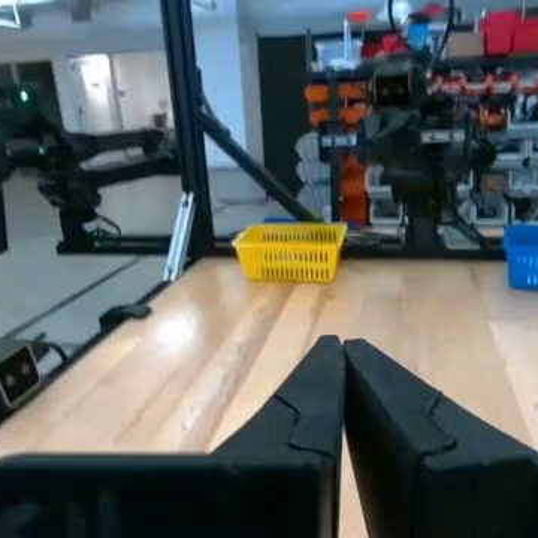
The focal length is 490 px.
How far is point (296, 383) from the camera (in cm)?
8.1
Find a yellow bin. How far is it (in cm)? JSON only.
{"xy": [286, 251], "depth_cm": 67.3}
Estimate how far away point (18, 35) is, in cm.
412.8
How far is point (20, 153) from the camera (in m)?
0.738
